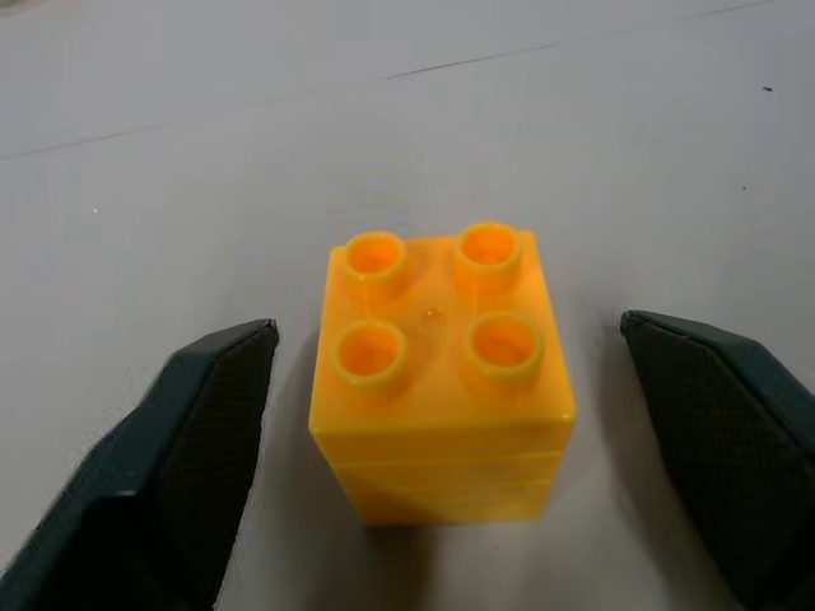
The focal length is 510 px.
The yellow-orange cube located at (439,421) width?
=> 34 millimetres
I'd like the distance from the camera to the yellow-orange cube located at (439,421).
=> 64 millimetres
